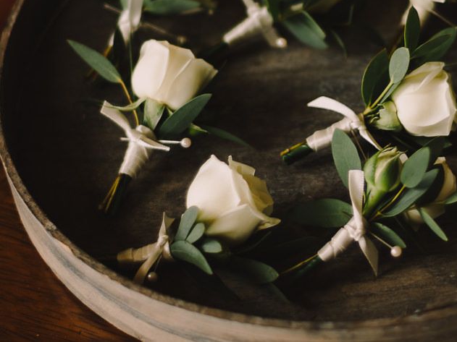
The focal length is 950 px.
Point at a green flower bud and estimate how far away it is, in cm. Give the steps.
Position in the image: (383, 170)
Endpoints: (374, 191), (392, 147)
Span in pixels = sqrt((392 - 374)**2 + (191 - 147)**2) = 48 px
Physical span ~ 2.3 cm
Depth = focal length * physical span / span in pixels = 950 * 2.3 / 48 = 45.5 cm
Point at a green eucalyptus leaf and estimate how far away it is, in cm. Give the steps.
Position in the image: (321, 213)
Endpoints: (287, 215), (351, 212)
Span in pixels = sqrt((351 - 287)**2 + (215 - 212)**2) = 64 px
Physical span ~ 3.3 cm
Depth = focal length * physical span / span in pixels = 950 * 3.3 / 64 = 49.0 cm
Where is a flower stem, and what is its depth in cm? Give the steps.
Position in the image: (130, 100)
Endpoints: (121, 79), (138, 125)
Span in pixels = sqrt((138 - 121)**2 + (125 - 79)**2) = 49 px
Physical span ~ 2.8 cm
Depth = focal length * physical span / span in pixels = 950 * 2.8 / 49 = 54.3 cm
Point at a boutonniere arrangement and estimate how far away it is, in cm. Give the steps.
Position in the image: (380, 200)
Endpoints: (284, 272), (450, 168)
Span in pixels = sqrt((450 - 284)**2 + (272 - 168)**2) = 196 px
Physical span ~ 9.8 cm
Depth = focal length * physical span / span in pixels = 950 * 9.8 / 196 = 47.5 cm
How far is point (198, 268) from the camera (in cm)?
47.3
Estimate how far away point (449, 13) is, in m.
0.591
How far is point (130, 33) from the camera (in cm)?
56.2
